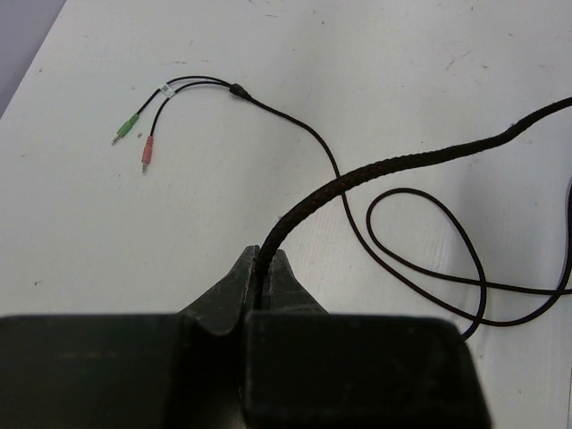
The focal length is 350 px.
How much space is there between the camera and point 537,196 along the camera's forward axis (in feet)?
1.098

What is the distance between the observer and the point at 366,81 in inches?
15.80

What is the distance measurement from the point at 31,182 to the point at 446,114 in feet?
1.641

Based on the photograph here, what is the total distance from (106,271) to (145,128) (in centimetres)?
17.9

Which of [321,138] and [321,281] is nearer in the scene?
[321,281]

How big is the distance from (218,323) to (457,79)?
1.353 ft

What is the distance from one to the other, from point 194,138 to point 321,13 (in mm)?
226

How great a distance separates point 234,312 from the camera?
3.21 inches

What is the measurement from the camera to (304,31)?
0.437m

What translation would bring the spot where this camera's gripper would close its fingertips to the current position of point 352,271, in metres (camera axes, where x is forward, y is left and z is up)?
(0.193, -0.077, -0.035)

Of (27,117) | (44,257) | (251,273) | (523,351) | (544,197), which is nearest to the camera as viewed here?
(251,273)

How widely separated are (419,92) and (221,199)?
0.250m

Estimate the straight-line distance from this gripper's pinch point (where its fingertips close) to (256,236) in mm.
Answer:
221

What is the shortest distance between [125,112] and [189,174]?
134 mm

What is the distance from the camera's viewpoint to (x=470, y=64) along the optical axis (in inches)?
15.19

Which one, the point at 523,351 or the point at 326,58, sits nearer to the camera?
the point at 523,351

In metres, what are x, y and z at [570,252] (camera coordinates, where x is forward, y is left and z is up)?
(0.315, -0.265, -0.031)

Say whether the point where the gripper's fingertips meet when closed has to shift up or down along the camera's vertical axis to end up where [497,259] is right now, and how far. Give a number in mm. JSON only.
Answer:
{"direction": "down", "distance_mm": 22}

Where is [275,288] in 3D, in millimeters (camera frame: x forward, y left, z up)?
(99, 1, -20)

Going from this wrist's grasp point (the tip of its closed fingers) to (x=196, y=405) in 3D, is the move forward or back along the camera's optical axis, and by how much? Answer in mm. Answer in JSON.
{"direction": "back", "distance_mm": 102}

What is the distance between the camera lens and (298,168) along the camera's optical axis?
384 millimetres

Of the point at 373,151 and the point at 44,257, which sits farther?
the point at 44,257

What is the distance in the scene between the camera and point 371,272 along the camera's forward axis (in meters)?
0.340

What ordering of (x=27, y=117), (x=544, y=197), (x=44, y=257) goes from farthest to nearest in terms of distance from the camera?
(x=27, y=117), (x=44, y=257), (x=544, y=197)

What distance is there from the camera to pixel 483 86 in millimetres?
376

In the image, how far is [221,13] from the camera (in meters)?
0.468

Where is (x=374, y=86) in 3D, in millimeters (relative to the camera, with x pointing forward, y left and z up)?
(398, -108, 150)
